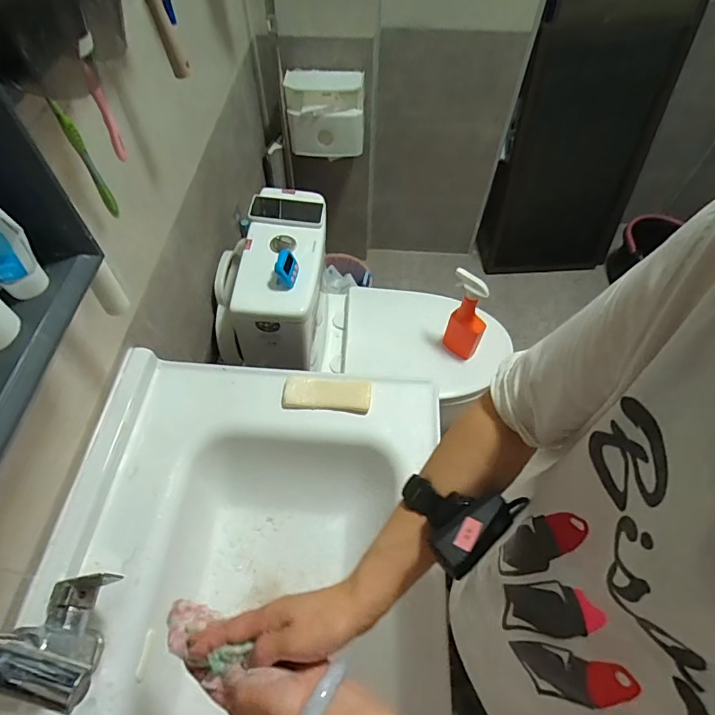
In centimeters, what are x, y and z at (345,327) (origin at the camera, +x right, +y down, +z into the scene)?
(-3.5, -8.4, 126.4)

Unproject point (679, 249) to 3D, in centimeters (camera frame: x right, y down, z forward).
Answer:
(17.7, -5.9, 25.1)

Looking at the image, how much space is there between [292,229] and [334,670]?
0.81 meters

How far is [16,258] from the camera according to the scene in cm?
36.2

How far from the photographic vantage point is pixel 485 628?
439 mm

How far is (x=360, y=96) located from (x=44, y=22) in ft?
3.45

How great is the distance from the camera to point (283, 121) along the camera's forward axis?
129.8 cm

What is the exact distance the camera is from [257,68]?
1193 millimetres

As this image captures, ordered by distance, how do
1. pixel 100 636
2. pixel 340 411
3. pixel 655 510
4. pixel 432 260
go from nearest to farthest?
pixel 655 510 < pixel 100 636 < pixel 340 411 < pixel 432 260

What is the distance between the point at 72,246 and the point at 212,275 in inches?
25.46

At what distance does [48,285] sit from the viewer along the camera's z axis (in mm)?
399

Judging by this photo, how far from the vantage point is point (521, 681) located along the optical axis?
0.39 m

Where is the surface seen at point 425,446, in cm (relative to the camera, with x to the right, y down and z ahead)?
(10.2, 13.5, 68.2)

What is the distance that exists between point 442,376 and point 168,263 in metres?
0.72

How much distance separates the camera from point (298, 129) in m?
1.32

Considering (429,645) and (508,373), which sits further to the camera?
(429,645)

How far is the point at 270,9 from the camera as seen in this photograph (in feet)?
3.52

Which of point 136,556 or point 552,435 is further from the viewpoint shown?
point 136,556

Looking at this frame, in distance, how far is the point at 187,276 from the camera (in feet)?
3.00

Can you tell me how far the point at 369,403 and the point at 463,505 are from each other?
34.7 cm

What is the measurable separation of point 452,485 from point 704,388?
0.20m

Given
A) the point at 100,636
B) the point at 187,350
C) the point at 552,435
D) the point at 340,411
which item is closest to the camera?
the point at 552,435

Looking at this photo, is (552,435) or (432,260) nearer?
(552,435)
